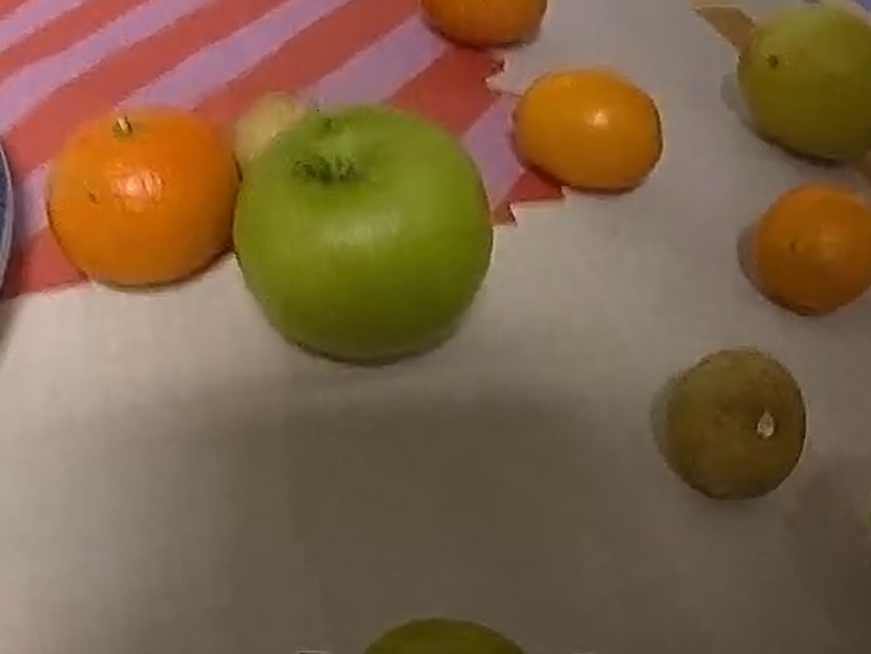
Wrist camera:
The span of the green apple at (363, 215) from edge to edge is 0.047 m.
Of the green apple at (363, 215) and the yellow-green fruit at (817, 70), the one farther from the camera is the yellow-green fruit.
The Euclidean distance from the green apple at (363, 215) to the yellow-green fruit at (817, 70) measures 0.158 m.
